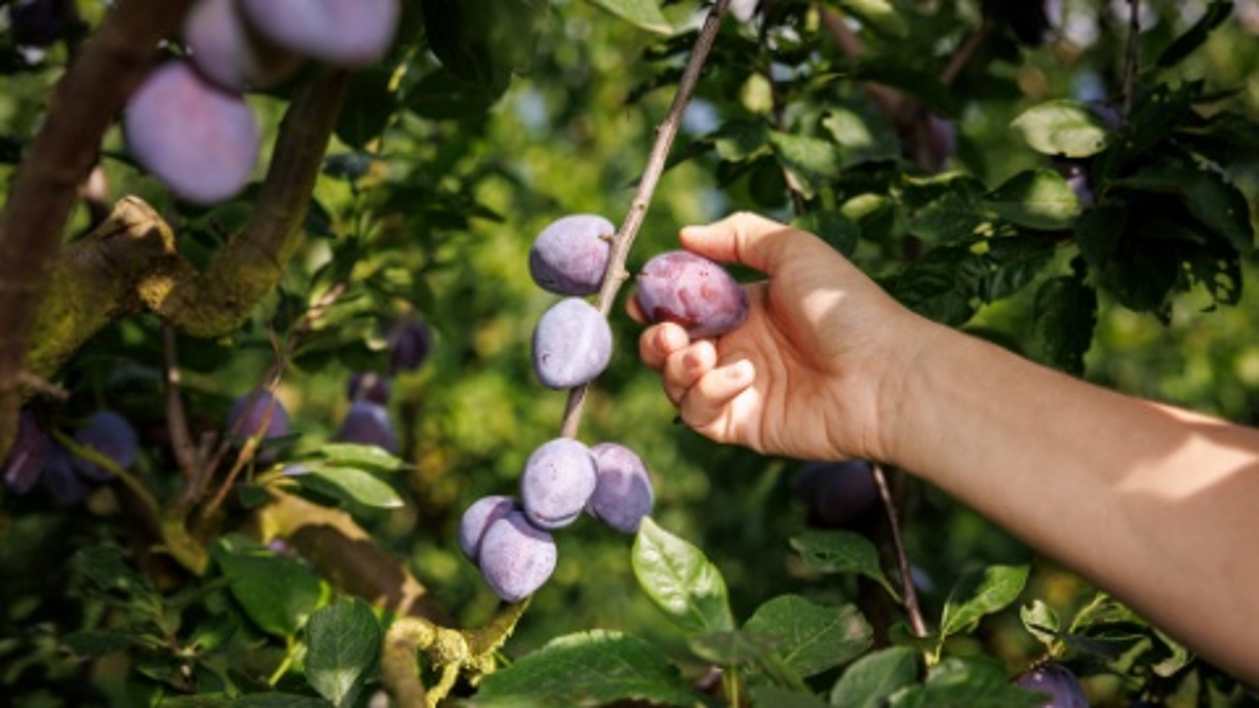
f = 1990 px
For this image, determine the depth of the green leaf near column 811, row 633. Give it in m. Roughly 0.739 m
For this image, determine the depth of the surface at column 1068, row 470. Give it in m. Roughly 0.816 m
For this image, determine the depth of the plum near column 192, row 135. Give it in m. Roughly 0.646 m
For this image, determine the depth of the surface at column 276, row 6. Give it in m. Roughly 0.604 m
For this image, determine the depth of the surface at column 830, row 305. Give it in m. Roughly 0.888 m
